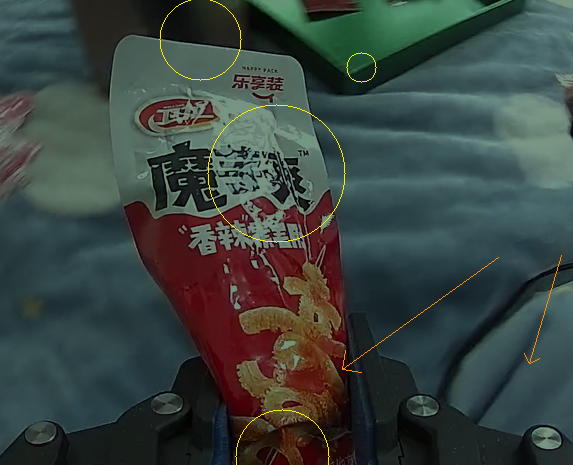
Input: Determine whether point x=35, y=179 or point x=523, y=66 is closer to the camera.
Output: Point x=35, y=179 is in front.
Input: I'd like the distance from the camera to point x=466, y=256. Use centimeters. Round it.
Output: Point x=466, y=256 sits about 24 cm away.
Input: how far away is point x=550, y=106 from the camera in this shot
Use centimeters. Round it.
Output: 32 cm from the camera.
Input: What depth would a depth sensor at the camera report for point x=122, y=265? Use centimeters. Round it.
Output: Approximately 25 cm.
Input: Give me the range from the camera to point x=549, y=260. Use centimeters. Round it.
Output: Point x=549, y=260 sits about 25 cm away.
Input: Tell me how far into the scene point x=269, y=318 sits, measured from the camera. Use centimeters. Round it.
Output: The depth is 9 cm.
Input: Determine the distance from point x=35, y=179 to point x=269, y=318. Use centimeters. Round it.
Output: ~26 cm
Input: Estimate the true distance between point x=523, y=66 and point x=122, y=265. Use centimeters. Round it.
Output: That's roughly 38 cm.
